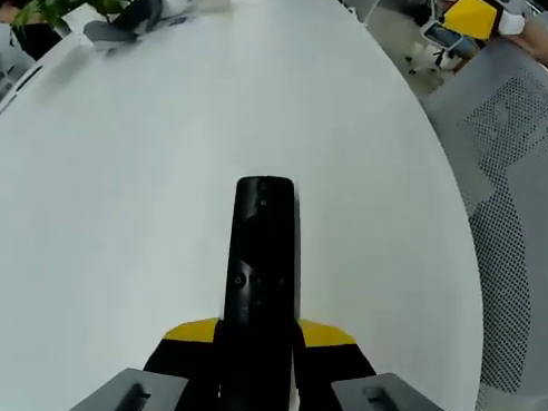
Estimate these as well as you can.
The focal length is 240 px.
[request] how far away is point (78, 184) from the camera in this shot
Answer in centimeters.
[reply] 16.1 centimeters
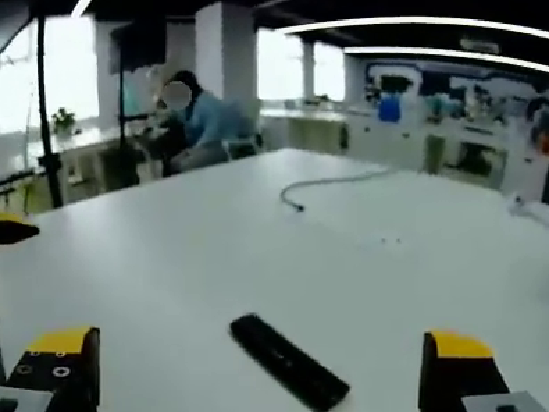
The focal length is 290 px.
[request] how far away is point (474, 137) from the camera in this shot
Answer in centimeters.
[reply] 216.5 centimeters
